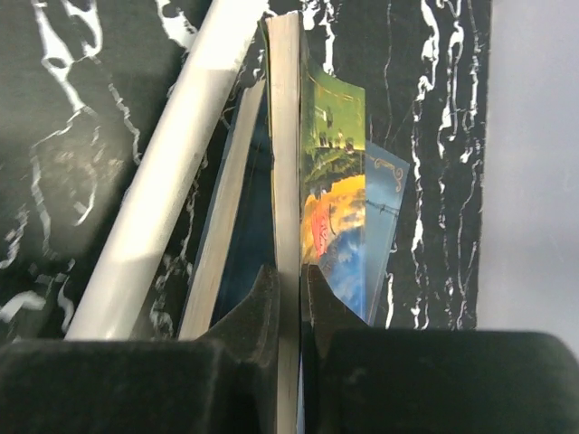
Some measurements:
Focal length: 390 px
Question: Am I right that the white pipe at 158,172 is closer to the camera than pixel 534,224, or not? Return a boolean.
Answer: True

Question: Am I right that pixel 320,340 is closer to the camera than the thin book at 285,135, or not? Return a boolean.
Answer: True

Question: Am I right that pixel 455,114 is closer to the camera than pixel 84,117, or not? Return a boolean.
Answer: False

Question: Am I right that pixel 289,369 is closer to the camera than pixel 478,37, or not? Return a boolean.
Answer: True

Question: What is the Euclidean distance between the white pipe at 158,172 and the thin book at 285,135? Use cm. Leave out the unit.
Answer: 8.2

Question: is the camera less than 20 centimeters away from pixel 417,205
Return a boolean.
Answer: False

